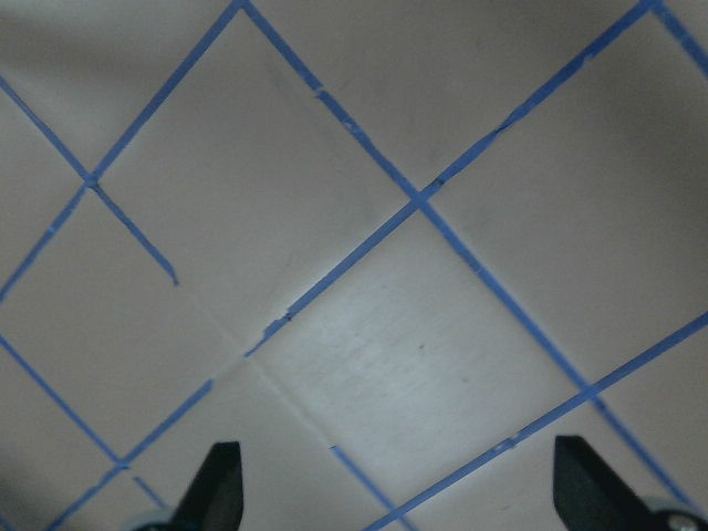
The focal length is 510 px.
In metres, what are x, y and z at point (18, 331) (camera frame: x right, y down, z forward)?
(-0.404, 0.082, 0.601)

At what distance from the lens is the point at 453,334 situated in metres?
0.492

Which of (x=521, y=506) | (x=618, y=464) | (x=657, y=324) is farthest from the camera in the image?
(x=521, y=506)

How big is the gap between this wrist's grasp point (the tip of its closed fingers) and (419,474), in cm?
41.6

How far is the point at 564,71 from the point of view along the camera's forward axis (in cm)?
41.5

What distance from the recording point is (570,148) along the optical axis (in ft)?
1.408

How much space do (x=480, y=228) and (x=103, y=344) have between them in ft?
1.428

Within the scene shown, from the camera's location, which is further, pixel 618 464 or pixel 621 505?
pixel 618 464

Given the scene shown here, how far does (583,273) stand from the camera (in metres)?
0.453

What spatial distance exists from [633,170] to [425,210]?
0.574 ft

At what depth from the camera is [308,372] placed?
53.5cm

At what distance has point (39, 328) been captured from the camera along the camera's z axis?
23.38 inches

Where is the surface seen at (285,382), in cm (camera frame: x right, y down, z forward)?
(-7.9, 12.8, 54.3)

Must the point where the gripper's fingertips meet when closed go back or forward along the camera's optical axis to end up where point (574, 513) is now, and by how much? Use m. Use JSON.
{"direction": "back", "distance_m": 0.028}

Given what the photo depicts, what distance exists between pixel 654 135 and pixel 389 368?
313 mm

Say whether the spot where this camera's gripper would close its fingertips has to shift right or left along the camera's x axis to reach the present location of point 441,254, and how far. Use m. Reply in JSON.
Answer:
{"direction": "right", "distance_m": 0.065}

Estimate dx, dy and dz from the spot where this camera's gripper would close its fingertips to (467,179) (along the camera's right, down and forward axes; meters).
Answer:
(0.084, -0.133, 0.293)

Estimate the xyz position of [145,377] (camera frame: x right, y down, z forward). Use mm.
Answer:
(-244, 131, 580)

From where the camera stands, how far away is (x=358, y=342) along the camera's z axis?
514 mm

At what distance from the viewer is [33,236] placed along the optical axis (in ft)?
1.843

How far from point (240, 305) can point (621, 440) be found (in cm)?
39.5

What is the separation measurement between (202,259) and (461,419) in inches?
12.16

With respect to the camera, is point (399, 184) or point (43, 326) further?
point (43, 326)

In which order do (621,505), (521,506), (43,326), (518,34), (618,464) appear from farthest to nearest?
1. (43,326)
2. (521,506)
3. (618,464)
4. (518,34)
5. (621,505)

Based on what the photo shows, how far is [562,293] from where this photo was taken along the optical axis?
461 millimetres

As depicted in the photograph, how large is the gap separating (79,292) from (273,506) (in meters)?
0.328

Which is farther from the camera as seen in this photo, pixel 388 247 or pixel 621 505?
pixel 388 247
